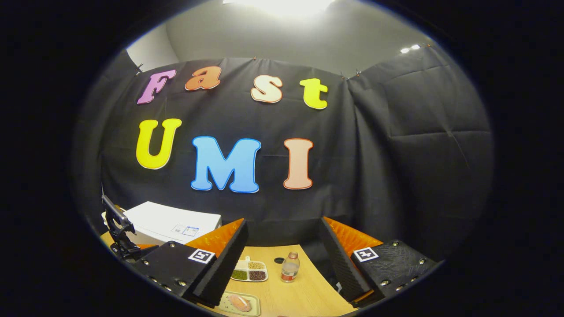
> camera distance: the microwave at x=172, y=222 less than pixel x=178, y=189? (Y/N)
Y.
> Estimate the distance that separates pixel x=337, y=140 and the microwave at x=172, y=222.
Looks like 92.6 cm.
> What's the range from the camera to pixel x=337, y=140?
The camera is 76.5 cm from pixel x=337, y=140.
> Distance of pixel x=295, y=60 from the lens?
Around 81.0 cm.
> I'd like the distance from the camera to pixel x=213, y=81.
Pixel x=213, y=81 sits about 61.6 cm away.
